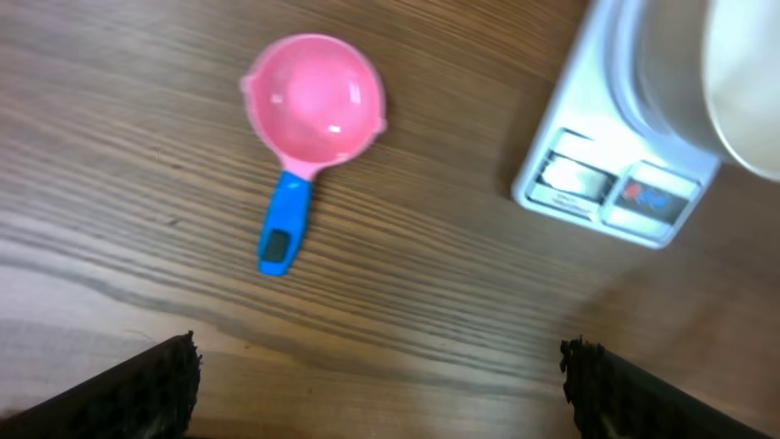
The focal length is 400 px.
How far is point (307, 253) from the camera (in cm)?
28.6
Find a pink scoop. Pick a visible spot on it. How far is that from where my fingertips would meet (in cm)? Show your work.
Where the fingertips would meet: at (386, 360), depth ~ 9.5 cm
Pink scoop: at (312, 85), depth ~ 24.0 cm
Ahead = object depth - fingertip depth = 24.0 - 9.5 = 14.5 cm
Right of the fingertips ~ -4.7 cm
Down from the fingertips ~ -11.6 cm
Distance = sqrt(ahead**2 + right**2 + down**2) = sqrt(14.5**2 + (-4.7)**2 + (-11.6)**2) = 19.2 cm
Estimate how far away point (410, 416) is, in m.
0.354
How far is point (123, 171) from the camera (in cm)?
24.6
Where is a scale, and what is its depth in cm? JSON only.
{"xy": [616, 177], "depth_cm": 29.2}
